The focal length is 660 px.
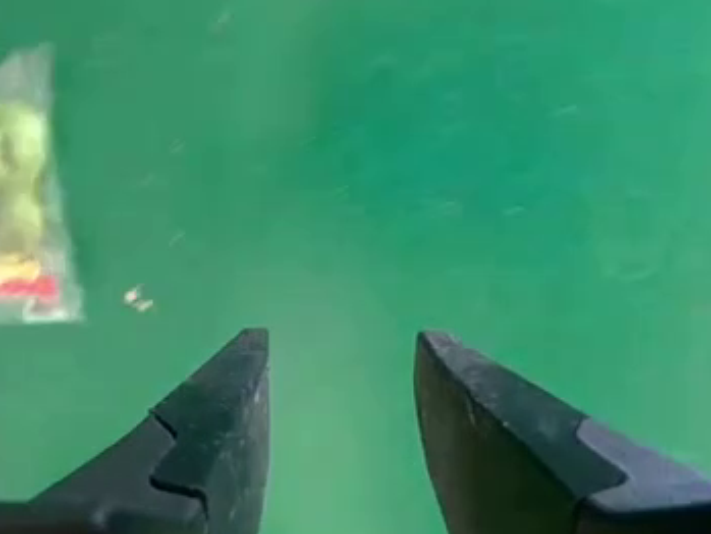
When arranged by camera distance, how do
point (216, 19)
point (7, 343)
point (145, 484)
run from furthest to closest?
point (7, 343) > point (216, 19) > point (145, 484)

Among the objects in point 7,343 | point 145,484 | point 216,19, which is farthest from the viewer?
point 7,343

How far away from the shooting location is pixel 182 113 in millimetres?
186

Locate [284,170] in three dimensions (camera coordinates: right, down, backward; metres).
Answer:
(-0.021, -0.028, -0.191)

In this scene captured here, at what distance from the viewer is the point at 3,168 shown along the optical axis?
0.615ft

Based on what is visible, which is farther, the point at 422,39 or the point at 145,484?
the point at 422,39

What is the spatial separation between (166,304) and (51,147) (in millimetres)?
57

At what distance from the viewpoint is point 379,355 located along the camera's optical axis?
20.6 cm

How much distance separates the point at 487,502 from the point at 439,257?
0.403 feet

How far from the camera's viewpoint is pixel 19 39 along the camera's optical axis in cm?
18.0

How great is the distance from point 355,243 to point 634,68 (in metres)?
0.090

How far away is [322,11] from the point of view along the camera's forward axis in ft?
0.593

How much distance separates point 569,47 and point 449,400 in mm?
130

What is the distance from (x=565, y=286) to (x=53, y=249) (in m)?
0.154

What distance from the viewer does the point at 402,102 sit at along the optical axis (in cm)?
18.7

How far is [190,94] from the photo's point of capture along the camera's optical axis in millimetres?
185

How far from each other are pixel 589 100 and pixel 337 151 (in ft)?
0.233

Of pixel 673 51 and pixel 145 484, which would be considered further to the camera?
pixel 673 51

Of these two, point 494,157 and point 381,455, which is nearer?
point 494,157

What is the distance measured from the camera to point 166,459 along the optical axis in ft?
0.210

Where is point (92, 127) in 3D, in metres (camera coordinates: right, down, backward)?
(-0.077, -0.041, -0.186)

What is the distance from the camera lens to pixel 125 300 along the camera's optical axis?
0.200 m

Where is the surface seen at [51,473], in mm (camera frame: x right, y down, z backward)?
(-101, 69, -214)
